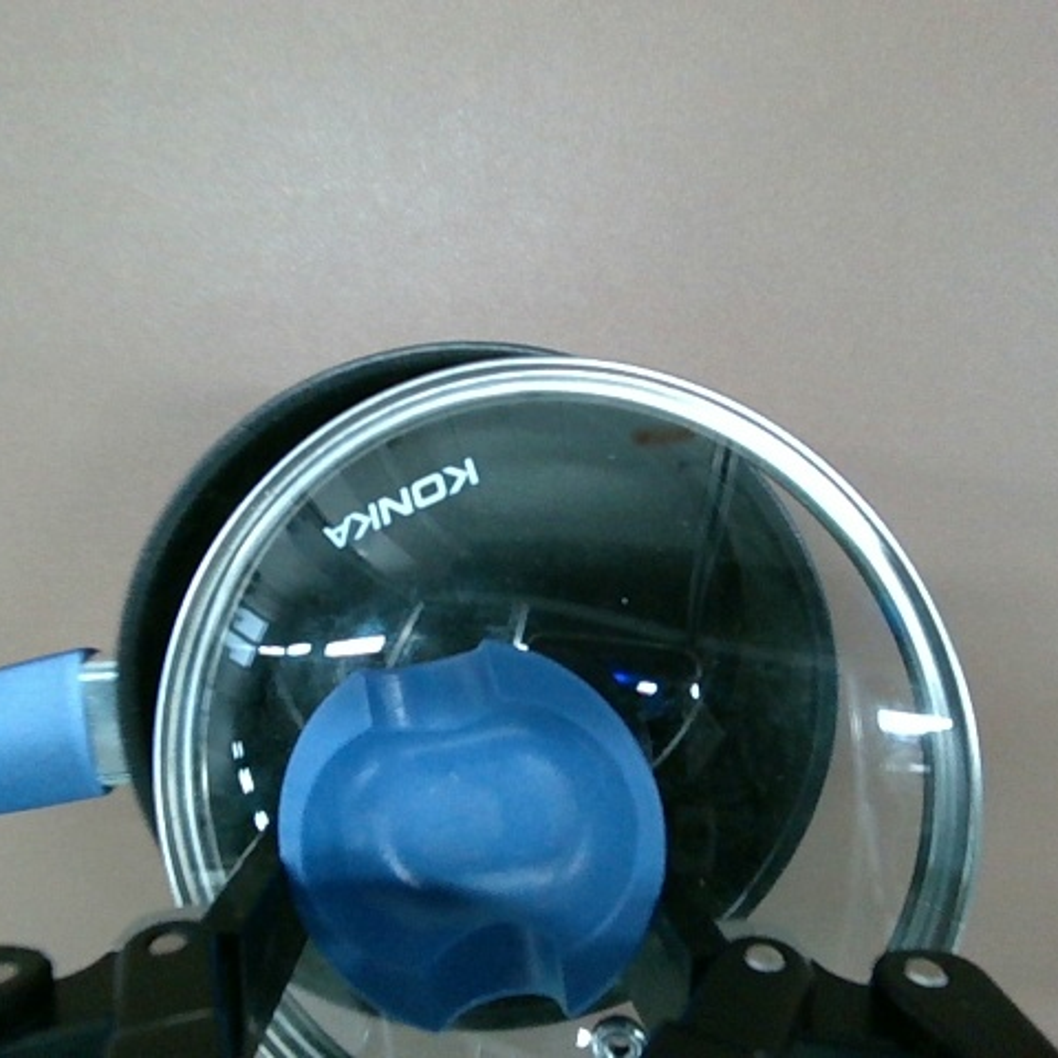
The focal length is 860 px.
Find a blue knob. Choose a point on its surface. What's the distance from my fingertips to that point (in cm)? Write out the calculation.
Where the fingertips would meet: pixel (462, 861), depth: about 16.4 cm
Blue knob: pixel (472, 827), depth: about 11.9 cm
Forward = object depth - fingertip depth = 11.9 - 16.4 = -4.5 cm
Right of the fingertips: about 0.4 cm
Down from the fingertips: about -2.2 cm
Straight-line distance = sqrt(forward^2 + right^2 + down^2) = sqrt((-4.5)^2 + 0.4^2 + (-2.2)^2) = 5.0 cm
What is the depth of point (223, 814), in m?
0.17
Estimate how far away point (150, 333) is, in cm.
27.0
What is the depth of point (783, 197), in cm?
26.0
